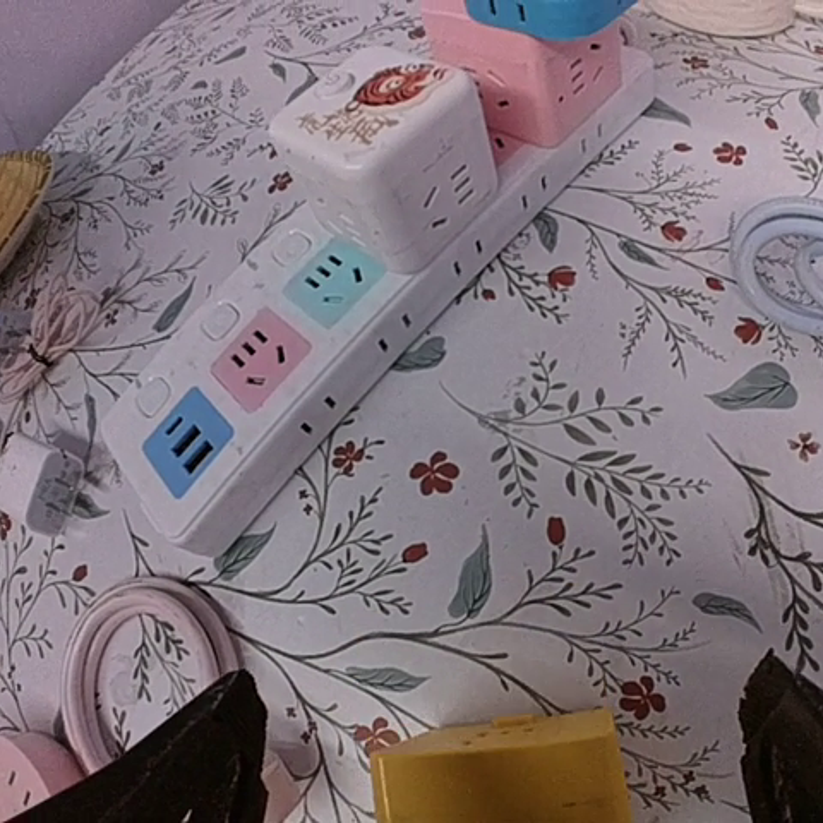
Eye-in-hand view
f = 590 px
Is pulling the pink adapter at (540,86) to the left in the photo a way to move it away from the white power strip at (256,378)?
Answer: no
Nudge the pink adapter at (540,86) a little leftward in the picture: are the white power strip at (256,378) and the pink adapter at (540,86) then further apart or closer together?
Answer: closer together
